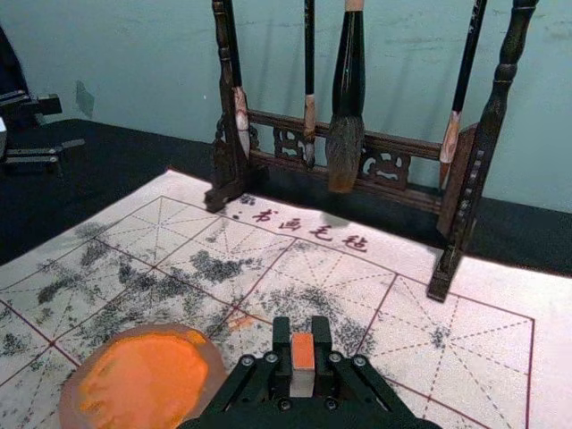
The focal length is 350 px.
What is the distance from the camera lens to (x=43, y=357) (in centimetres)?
25.6

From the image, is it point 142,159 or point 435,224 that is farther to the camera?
point 142,159

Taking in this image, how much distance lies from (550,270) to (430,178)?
6.21 inches

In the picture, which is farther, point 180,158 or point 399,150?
point 180,158

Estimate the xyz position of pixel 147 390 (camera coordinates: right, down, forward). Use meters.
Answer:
(-0.083, 0.107, 0.213)

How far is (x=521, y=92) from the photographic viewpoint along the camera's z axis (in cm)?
33.2

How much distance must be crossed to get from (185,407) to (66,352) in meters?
0.12

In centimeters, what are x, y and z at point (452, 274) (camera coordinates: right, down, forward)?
(13.0, 4.6, 26.9)

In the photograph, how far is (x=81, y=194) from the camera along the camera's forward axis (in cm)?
46.1

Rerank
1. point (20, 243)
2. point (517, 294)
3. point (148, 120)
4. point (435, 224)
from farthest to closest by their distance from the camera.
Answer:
point (148, 120) → point (20, 243) → point (435, 224) → point (517, 294)

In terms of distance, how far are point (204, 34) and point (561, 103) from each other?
1.408ft

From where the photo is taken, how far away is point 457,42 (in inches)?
13.46

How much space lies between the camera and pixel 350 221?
1.204 feet

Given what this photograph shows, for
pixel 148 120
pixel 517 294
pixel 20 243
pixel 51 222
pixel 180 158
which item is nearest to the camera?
pixel 517 294

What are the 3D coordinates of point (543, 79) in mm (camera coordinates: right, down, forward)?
(238, -124, 319)

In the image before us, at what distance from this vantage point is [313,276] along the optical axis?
1.001 feet

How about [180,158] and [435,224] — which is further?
[180,158]

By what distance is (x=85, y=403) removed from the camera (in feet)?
0.69

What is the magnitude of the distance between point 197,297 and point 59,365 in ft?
0.35

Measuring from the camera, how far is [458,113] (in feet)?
0.78

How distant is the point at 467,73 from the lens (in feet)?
0.73

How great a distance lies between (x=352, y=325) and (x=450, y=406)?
78 mm
